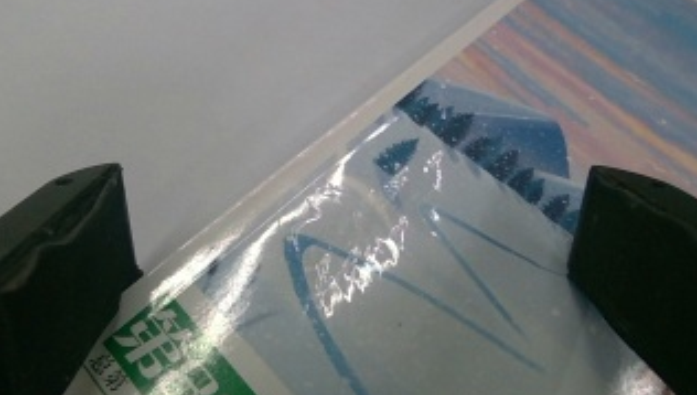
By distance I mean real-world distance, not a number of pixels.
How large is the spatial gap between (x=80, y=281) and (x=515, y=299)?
0.080 m

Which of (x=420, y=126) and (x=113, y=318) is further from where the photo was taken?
(x=420, y=126)

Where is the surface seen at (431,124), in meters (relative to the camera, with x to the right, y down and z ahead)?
(0.019, -0.017, 0.114)

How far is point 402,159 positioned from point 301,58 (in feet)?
0.165

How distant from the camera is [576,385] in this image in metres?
0.093

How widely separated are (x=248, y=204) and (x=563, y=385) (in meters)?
0.072

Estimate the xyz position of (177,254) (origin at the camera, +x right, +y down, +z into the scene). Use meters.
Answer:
(-0.034, 0.011, 0.092)

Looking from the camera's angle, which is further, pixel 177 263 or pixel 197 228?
pixel 197 228

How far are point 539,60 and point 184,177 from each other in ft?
0.315

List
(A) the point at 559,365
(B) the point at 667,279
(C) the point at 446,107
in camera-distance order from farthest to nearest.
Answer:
(C) the point at 446,107 → (A) the point at 559,365 → (B) the point at 667,279

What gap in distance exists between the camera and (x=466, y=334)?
95 millimetres

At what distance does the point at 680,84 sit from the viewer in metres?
0.128

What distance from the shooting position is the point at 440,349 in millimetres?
93

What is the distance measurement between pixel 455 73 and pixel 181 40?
0.258 ft

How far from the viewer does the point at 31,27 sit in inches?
5.24

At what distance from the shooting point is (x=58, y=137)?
119mm

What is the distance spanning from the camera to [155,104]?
12.7cm

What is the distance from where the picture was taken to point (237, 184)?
0.119 m

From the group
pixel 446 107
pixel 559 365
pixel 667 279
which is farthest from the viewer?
pixel 446 107

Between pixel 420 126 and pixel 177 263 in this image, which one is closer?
pixel 177 263

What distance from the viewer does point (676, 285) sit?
0.072 metres

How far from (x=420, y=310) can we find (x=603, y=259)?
0.111 feet

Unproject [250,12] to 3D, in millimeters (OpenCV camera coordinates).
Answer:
(-30, -57, 144)
